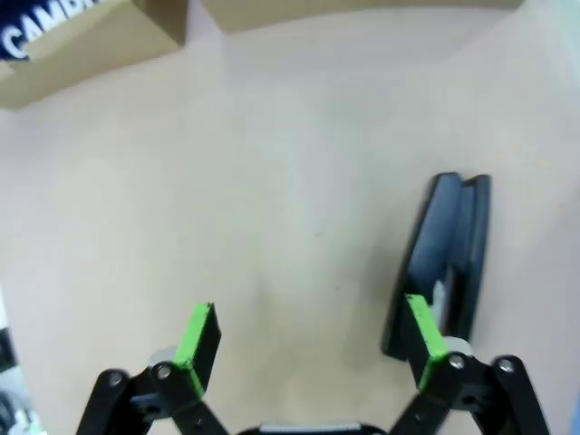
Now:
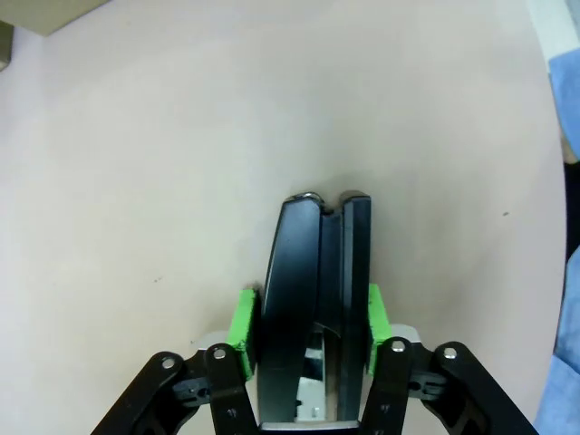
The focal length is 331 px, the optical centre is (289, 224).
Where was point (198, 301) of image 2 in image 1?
[350, 252]
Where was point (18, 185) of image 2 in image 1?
[188, 148]
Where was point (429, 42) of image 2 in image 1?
[512, 87]
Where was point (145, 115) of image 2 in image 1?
[325, 110]
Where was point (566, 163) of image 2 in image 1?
out of view
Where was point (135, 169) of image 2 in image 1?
[314, 147]
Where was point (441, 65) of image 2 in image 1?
[520, 103]
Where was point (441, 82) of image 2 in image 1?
[520, 114]
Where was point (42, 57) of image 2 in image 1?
[223, 50]
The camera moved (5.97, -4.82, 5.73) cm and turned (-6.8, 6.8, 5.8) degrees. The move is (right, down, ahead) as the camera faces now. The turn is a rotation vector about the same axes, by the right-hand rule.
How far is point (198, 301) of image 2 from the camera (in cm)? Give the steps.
Match in image 1: (350, 252)
Lens distortion: small
Corrected for the turn = (350, 252) rotated by (6.8, -6.8, -5.8) degrees = (310, 208)
Parallax in x = 310 - 198 = 112 px
Pixels from centre = 310 - 289 = 21 px
Depth = (focal length × move right - pixels from centre × move ahead) / parallax = (331 × 5.97 - 21 × 5.73) / 112 = (1976.07 - 120.33) / 112 = 1855.74 / 112 = 16.6 cm
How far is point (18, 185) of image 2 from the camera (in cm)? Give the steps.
Match in image 1: (188, 148)
Lens distortion: too large to triangulate
Depth by eye ≈ 15.3 cm
